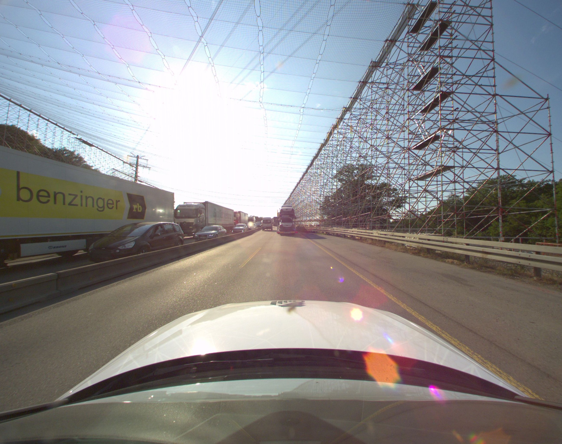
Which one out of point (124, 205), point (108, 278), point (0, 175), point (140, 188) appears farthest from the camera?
point (140, 188)

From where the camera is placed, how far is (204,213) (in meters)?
23.3

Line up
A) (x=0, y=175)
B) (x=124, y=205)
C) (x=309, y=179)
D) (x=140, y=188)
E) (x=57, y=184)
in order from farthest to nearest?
1. (x=309, y=179)
2. (x=140, y=188)
3. (x=124, y=205)
4. (x=57, y=184)
5. (x=0, y=175)

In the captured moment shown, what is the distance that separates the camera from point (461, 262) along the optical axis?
7373mm

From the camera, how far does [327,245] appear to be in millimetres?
13747

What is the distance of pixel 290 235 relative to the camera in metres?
26.5

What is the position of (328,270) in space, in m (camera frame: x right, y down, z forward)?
(1.38, 1.56, 6.61)

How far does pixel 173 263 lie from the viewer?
8.37 metres

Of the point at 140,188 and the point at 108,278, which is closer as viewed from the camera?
the point at 108,278

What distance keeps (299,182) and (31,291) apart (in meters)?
74.3

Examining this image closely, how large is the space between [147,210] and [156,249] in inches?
220

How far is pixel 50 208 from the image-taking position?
308 inches

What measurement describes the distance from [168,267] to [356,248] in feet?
30.8

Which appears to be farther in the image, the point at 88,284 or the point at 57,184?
the point at 57,184

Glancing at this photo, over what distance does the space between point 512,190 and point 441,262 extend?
4138 inches

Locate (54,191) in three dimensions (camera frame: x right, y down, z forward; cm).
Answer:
(-872, -108, 795)

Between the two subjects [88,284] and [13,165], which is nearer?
[88,284]

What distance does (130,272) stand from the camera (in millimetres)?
6700

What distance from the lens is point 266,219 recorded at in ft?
132

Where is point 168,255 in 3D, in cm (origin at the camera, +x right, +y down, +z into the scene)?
(-493, 147, 889)

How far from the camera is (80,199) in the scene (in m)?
8.95

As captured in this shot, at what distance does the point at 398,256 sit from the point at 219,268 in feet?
24.2

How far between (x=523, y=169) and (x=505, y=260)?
29.9 feet
